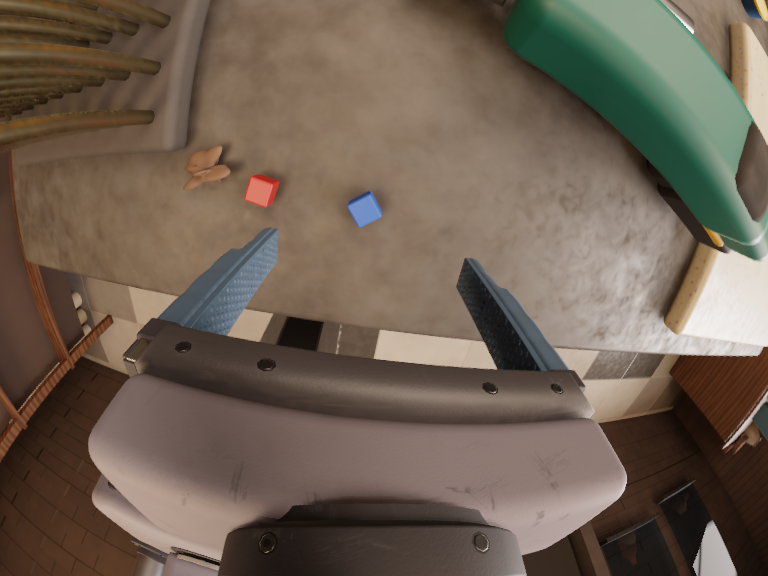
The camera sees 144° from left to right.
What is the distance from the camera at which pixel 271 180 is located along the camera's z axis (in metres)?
0.35

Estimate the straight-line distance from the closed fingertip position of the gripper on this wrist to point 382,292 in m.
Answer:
0.24

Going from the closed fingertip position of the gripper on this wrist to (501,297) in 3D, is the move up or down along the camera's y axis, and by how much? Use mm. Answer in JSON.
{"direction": "down", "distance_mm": 26}

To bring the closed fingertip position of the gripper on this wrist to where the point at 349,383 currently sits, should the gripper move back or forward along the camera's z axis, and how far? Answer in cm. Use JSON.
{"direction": "back", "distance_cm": 13.7}

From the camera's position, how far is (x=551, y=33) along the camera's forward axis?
0.19 meters

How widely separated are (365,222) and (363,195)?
0.03m

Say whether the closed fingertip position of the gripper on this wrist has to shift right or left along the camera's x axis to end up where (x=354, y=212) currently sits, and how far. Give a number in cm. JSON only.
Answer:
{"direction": "left", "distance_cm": 2.7}

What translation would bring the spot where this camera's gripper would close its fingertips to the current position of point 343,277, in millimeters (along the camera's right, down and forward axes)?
(-49, 5, 229)

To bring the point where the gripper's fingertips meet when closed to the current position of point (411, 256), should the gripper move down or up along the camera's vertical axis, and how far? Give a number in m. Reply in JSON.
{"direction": "up", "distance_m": 0.024}

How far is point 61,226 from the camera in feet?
1.17

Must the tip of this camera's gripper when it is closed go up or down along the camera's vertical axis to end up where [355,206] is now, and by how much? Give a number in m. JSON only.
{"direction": "up", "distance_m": 0.078}

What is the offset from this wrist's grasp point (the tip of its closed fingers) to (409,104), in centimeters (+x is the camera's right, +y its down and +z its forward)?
(4.0, -20.6, 12.2)

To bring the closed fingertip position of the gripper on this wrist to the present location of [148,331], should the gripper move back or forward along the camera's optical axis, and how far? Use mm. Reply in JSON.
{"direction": "back", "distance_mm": 128}

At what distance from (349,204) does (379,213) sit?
0.04 metres

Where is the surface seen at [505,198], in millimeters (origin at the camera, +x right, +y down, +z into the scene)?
(168, -124, 387)

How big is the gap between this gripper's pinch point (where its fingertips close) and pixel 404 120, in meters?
0.23

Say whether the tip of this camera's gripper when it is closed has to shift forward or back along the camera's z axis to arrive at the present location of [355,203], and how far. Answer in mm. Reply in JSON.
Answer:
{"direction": "forward", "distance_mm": 151}

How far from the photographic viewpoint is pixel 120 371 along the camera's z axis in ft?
5.47

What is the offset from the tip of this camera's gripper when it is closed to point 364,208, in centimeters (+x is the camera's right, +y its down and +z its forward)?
(-1.5, -7.6, 15.4)

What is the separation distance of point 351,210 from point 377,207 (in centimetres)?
3.2
